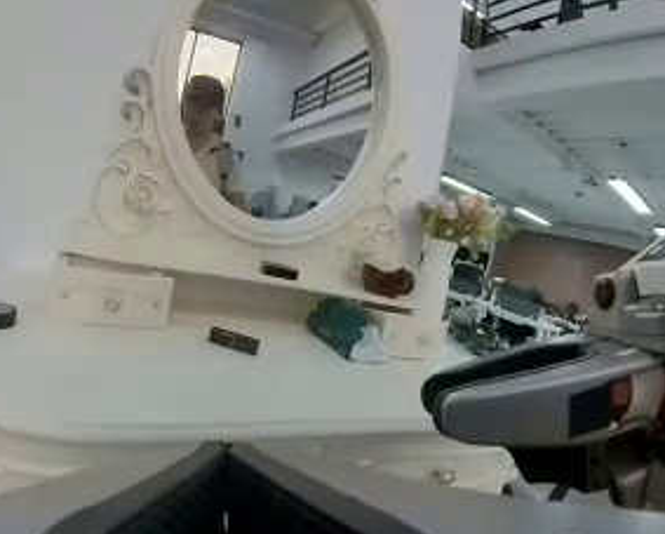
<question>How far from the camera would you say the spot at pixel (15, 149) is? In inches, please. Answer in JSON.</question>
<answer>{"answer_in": 18.3}</answer>
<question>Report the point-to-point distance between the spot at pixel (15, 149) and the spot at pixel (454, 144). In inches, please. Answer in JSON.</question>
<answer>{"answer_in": 186.9}</answer>
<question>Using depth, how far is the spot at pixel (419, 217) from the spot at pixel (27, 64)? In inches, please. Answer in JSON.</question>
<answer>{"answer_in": 36.7}</answer>
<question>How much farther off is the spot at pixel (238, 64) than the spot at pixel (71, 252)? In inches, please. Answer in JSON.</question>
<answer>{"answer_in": 9.0}</answer>
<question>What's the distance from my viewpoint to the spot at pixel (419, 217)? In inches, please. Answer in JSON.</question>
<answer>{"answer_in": 36.1}</answer>
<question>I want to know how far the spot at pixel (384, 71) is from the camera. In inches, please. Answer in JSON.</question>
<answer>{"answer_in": 31.3}</answer>
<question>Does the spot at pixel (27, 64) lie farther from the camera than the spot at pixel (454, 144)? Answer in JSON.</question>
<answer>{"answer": false}</answer>
